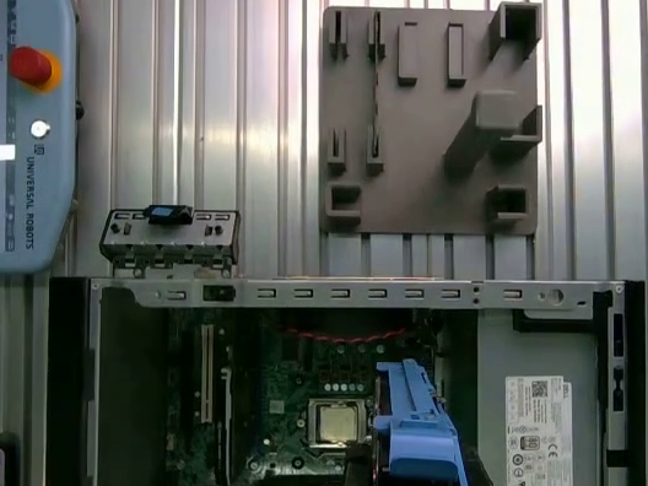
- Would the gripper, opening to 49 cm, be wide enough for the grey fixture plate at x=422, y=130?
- yes
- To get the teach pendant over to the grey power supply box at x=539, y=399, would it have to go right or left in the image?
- right
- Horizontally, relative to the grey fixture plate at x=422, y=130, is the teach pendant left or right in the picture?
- left
